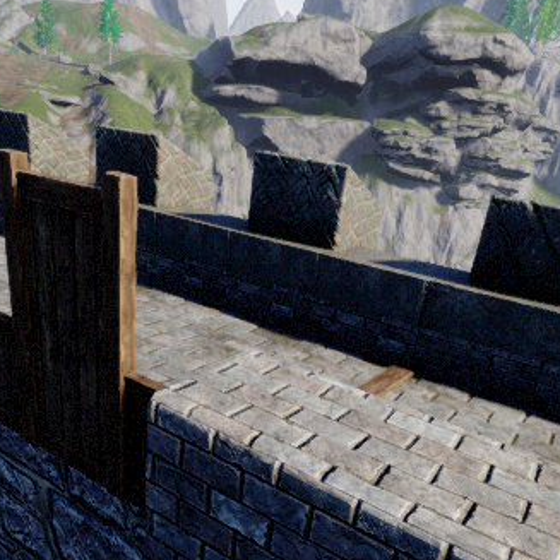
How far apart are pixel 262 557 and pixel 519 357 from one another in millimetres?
4047

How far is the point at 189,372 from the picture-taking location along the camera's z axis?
545 centimetres

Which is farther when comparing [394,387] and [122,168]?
[122,168]

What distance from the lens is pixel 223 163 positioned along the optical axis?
266 ft

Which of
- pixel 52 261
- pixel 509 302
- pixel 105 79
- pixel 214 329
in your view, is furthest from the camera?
pixel 105 79

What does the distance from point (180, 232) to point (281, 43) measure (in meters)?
85.7

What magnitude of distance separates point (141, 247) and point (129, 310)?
5.08 m

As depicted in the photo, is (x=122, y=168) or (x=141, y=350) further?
(x=122, y=168)

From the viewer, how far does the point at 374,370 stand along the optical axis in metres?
6.06

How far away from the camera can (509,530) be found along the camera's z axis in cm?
204

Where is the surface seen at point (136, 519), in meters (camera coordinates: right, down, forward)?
(-1.08, 1.79, 3.81)

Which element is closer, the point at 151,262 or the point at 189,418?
the point at 189,418

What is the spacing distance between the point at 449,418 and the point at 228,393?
306cm

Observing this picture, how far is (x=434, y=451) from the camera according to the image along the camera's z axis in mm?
2573

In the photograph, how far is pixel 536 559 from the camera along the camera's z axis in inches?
74.6

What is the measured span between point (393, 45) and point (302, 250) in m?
88.8

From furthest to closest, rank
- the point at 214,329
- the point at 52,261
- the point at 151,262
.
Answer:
the point at 151,262 > the point at 214,329 > the point at 52,261

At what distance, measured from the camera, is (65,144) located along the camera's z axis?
1040cm

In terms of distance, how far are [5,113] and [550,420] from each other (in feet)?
31.8

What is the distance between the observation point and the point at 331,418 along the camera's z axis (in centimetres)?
277

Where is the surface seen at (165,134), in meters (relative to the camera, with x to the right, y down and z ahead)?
(-16.06, -19.39, 81.38)

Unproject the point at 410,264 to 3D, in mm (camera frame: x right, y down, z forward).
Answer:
(1538, -133, 6668)

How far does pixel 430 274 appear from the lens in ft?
20.6
